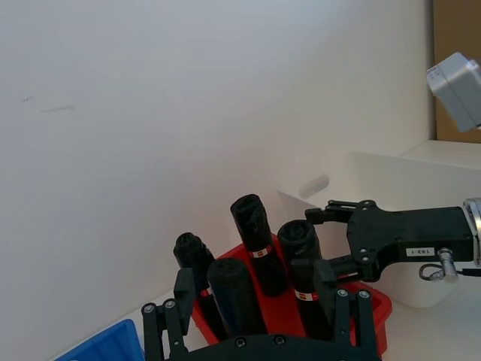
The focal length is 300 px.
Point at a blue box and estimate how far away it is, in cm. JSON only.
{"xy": [116, 344], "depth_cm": 38.3}
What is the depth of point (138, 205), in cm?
48.3
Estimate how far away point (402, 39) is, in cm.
70.9
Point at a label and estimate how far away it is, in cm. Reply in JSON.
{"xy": [428, 251], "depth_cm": 24.0}
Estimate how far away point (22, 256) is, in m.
0.417
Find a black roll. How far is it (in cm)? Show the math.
Location: (248, 210)
Edges: (247, 250), (272, 241)
Size in the image = √((272 - 247)² + (250 - 241)²) = 27 px
Actual size ≈ 3.8 cm
Distance = focal length · actual size / size in the image = 300 · 3.8 / 27 = 42.2 cm
